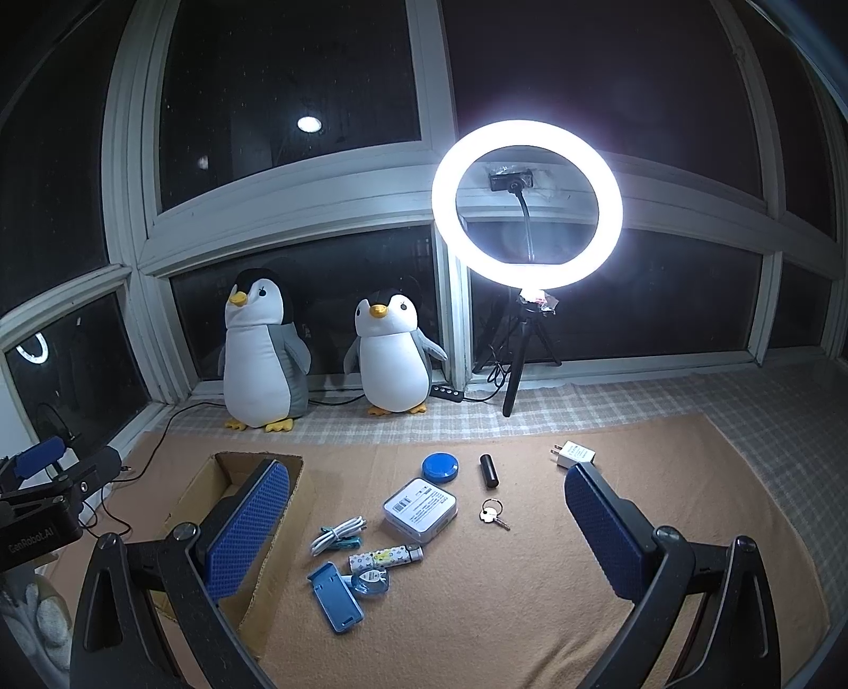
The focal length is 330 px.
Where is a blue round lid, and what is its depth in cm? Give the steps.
Pixel: (440, 467)
Edges: (422, 468), (458, 468)
Span in the image = 458 − 422 = 36 px
True span ≈ 4.9 cm
Distance = focal length × true span ÷ span in the image = 330 × 4.9 ÷ 36 = 44.9 cm
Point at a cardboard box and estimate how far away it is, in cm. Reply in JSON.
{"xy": [252, 608], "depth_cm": 20.6}
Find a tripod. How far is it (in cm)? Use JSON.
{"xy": [528, 312], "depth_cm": 51.3}
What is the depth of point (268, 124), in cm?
43.5
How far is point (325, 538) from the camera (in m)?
0.321
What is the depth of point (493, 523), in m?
0.352
